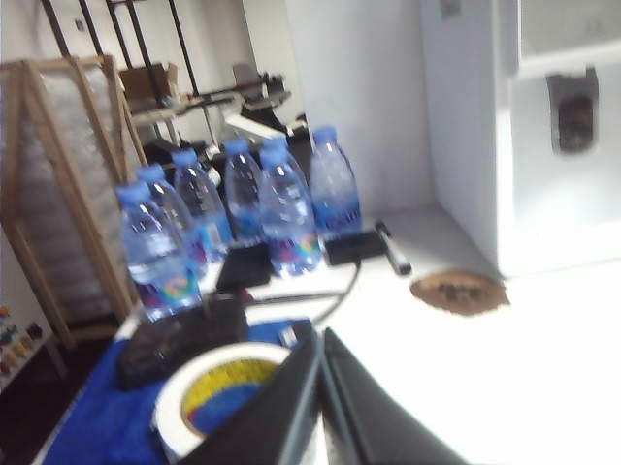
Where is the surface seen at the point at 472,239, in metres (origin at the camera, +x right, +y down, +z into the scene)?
(0.195, 0.008, 0.561)

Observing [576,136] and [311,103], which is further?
[311,103]

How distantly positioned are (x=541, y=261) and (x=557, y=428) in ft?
0.650

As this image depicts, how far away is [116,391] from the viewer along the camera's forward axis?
399 millimetres

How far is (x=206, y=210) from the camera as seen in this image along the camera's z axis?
623 millimetres

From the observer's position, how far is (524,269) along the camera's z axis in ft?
1.519

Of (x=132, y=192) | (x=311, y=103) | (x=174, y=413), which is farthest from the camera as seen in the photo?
(x=311, y=103)

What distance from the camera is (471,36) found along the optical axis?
410mm

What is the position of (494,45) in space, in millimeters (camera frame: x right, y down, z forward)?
(143, -154, 361)

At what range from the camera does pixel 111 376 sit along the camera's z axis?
0.420 metres

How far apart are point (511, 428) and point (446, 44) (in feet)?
1.272

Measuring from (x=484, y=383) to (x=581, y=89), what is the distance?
0.267m

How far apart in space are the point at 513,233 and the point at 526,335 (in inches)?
4.20

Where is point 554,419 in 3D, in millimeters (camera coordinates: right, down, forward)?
(168, 133, 316)

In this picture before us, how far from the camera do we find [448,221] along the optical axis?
61.8cm

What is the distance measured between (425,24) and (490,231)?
0.281 meters

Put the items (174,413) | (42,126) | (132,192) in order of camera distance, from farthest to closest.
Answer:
1. (42,126)
2. (132,192)
3. (174,413)

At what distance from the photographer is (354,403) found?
0.230 ft

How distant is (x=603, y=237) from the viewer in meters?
0.480

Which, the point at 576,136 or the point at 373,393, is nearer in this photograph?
the point at 373,393

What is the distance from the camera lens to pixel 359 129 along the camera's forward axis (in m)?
0.648

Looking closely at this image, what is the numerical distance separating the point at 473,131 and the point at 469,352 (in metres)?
0.222
